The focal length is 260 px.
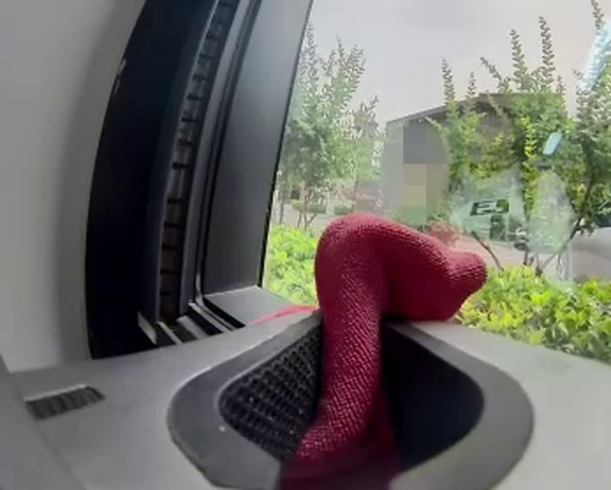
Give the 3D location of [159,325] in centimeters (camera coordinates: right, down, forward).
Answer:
(-9.1, 5.2, 16.2)

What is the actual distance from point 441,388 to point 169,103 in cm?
20.3

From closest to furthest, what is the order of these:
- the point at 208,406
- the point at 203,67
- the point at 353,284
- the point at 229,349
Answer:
the point at 208,406 → the point at 229,349 → the point at 353,284 → the point at 203,67

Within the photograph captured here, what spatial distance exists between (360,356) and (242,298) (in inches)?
4.80

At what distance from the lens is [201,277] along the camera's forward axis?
0.18 meters

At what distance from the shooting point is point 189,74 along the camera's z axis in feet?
0.46

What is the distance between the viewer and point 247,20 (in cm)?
15.2

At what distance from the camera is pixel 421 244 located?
101 millimetres

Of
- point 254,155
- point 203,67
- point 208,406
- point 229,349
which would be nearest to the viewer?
point 208,406

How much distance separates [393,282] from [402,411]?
0.05 m

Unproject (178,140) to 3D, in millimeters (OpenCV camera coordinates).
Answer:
(-79, -60, 149)

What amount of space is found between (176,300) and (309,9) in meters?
0.26

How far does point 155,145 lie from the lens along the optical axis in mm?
164

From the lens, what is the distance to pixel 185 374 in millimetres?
63

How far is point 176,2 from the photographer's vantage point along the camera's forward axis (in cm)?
13.9

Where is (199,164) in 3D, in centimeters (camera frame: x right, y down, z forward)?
(-6.9, -4.9, 16.3)

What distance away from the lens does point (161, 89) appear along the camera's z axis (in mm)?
156

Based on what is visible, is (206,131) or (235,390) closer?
(235,390)

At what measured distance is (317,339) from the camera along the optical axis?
10.2 centimetres

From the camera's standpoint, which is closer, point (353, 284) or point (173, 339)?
point (353, 284)

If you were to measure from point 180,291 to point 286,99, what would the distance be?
0.544 ft

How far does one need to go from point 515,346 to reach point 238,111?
19.9 centimetres

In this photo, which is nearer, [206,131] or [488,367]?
[488,367]
